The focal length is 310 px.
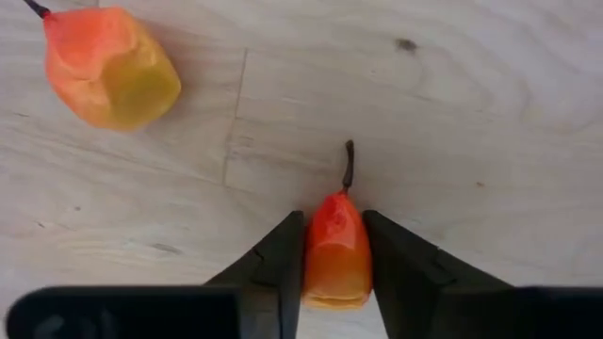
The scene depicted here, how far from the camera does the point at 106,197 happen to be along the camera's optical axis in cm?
11.7

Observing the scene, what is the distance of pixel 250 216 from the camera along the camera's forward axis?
4.44 inches

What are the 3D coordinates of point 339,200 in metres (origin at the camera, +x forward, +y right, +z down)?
(0.098, 0.012, 0.009)

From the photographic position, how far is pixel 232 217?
0.11 metres

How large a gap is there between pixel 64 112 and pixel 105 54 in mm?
49

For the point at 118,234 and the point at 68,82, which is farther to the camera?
the point at 118,234

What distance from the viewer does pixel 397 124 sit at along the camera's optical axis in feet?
0.31

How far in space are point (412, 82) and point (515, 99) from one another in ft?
0.10

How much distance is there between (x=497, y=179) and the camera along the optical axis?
0.10m

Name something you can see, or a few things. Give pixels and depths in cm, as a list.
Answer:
- small orange pear (336, 252): 8.9 cm

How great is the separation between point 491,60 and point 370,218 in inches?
2.28

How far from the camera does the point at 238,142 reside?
103 mm

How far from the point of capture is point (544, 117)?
9.0 centimetres

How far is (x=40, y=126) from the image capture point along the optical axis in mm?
109

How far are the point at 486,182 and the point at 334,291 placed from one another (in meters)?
0.06

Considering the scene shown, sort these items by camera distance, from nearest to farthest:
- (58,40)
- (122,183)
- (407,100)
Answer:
(58,40) < (407,100) < (122,183)

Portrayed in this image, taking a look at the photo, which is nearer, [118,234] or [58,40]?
[58,40]

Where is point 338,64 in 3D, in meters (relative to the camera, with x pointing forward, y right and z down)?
(0.091, 0.011, -0.032)
